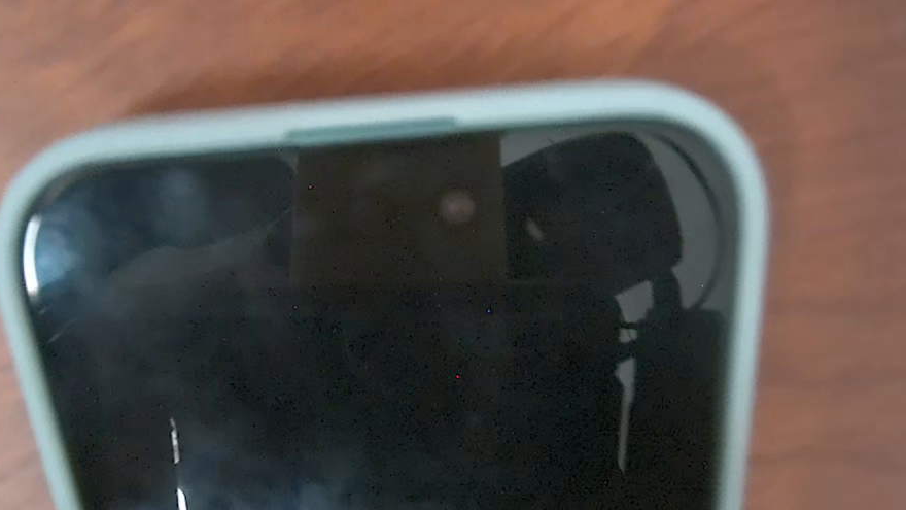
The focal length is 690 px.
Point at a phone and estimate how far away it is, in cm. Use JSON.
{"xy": [382, 333], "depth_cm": 7.5}
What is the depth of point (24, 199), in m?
0.07
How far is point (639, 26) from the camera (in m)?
0.07
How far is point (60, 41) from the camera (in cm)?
7.0
